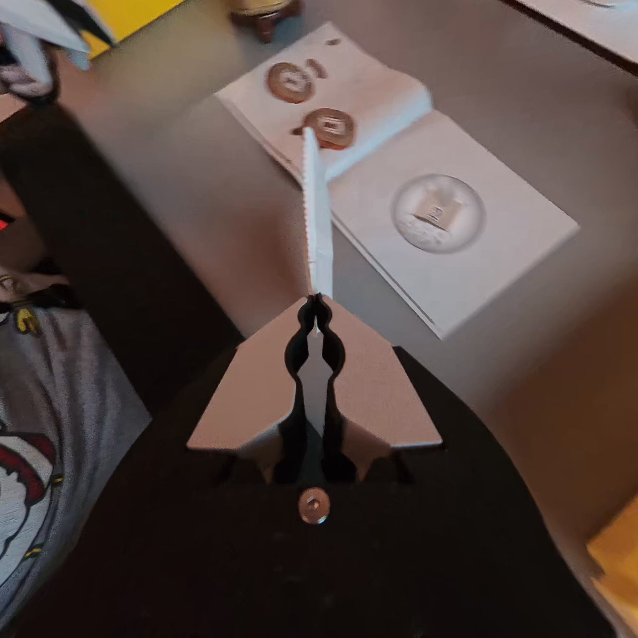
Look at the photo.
Distance of the white paper bag at pixel x=317, y=207 from the lens? Tell me briefly.
Close to 15.0 cm.

I need to know if the spot at x=127, y=420 is closer than 47 cm to the camera.
Yes.

Let me check the distance from the spot at x=291, y=349 to the white paper bag at pixel x=317, y=207. Tell me briefly.
They're about 9.1 cm apart.

The spot at x=362, y=441 from the spot at x=164, y=195, distance? Tell me briefly.
The distance is about 34.2 cm.

Is the distance from the camera to the spot at x=432, y=137 smaller than the distance from the camera to the spot at x=362, y=441?
No.

how far is the spot at x=432, y=137 from the spot at x=127, y=420 in real life
Tell me briefly.
Roughly 42.6 cm.

Where along the depth axis is the spot at x=68, y=328, counting from the camera? Tell me briefly.
25.3 cm from the camera.

